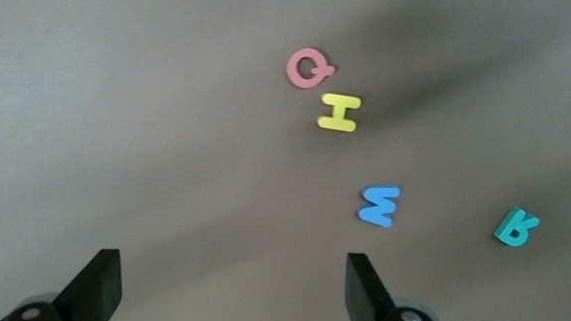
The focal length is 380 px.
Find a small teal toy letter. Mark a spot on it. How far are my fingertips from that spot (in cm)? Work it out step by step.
Where the fingertips would meet: pixel (233, 271), depth ≈ 16.4 cm
Small teal toy letter: pixel (513, 231), depth ≈ 35.9 cm
Forward = object depth − fingertip depth = 35.9 − 16.4 = 19.5 cm
Right of the fingertips ≈ 25.2 cm
Down from the fingertips ≈ 3.7 cm
Straight-line distance = √(forward² + right² + down²) = √(19.5² + 25.2² + 3.7²) = 32.1 cm
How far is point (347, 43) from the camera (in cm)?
32.1
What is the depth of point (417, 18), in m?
0.318
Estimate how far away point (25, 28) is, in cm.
30.9
